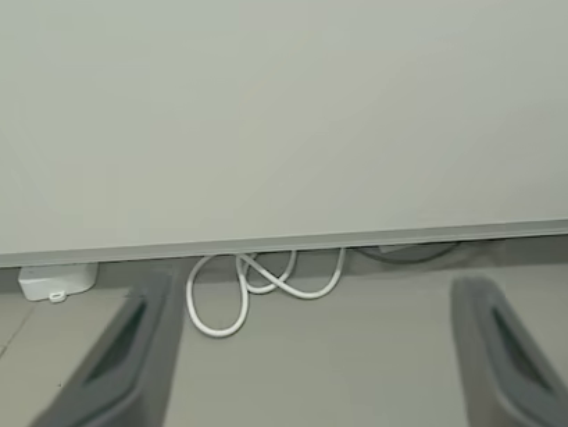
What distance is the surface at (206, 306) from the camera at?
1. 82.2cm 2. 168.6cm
1
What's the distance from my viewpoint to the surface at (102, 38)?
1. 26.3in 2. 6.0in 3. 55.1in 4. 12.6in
1
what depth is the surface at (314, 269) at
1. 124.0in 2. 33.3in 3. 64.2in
2
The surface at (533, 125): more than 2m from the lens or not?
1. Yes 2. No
2
